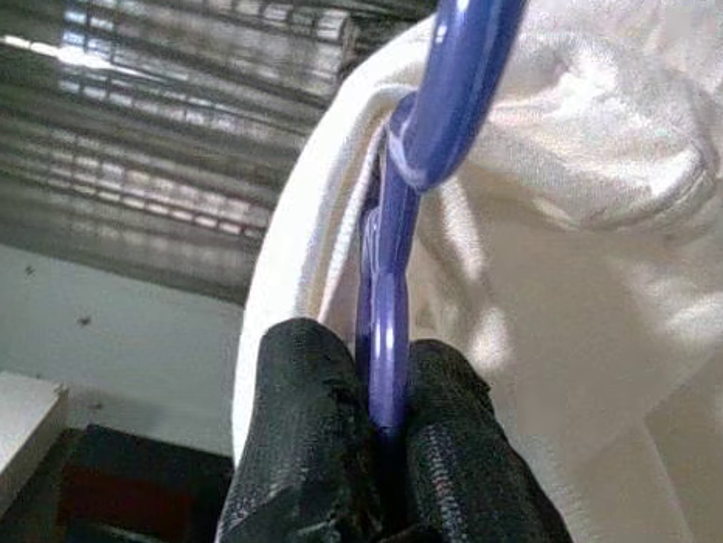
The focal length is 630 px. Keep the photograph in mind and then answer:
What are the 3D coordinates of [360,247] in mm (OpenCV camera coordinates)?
(0, -4, 106)

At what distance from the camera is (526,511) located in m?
0.06

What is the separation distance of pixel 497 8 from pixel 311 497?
4.6cm

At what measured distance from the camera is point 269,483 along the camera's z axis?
60 mm

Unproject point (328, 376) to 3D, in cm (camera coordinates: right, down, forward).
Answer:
(-0.4, 1.2, 7.2)

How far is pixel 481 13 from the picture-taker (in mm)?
55

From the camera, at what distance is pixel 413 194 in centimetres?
7.3

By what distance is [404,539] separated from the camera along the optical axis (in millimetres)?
60

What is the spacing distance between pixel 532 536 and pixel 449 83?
43mm

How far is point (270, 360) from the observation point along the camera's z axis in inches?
3.07

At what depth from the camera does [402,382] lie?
75 mm

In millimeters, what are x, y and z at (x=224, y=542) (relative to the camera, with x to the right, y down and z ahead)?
(-14, 27, 60)

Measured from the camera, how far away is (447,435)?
6.9cm

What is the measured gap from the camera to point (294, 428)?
65 mm
